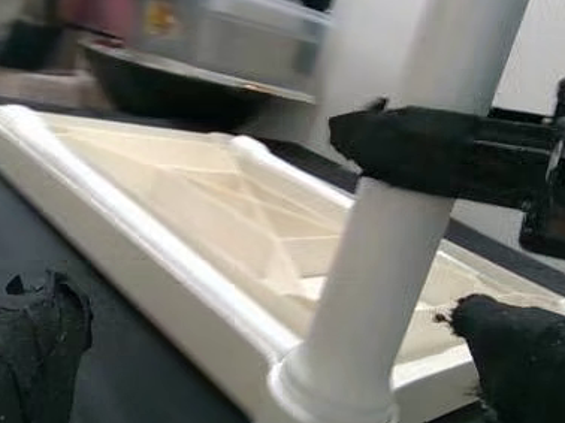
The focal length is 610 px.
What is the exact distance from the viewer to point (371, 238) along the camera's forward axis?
8.57 inches

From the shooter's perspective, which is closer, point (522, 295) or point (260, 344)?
point (260, 344)

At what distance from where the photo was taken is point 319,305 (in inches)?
9.50

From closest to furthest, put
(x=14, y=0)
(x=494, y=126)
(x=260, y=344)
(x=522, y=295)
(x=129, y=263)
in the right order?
(x=494, y=126)
(x=260, y=344)
(x=129, y=263)
(x=522, y=295)
(x=14, y=0)

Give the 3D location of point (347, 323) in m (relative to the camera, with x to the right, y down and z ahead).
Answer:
(0.024, 0.042, 0.228)

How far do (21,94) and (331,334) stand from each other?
100.2 cm

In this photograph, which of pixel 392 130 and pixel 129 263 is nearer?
pixel 392 130

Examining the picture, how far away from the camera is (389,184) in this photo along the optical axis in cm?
20.4

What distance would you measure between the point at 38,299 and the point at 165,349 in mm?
237

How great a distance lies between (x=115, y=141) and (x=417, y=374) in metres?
0.40

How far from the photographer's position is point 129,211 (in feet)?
1.21

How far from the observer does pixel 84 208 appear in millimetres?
384

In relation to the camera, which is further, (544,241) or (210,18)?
(210,18)

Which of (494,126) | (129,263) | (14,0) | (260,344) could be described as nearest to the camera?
(494,126)

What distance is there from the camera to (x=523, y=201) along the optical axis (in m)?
0.19

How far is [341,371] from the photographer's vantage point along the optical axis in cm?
23.0

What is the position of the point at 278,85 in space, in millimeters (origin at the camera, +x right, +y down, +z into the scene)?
(-9, -209, 1013)

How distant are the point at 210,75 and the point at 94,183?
54.2 centimetres

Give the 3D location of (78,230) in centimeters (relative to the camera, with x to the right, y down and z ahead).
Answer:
(-13.6, 1.2, 39.1)

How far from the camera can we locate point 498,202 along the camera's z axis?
184mm

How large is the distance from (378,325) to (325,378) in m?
0.03

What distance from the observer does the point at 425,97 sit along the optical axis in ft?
0.63

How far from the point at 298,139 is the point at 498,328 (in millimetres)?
1018
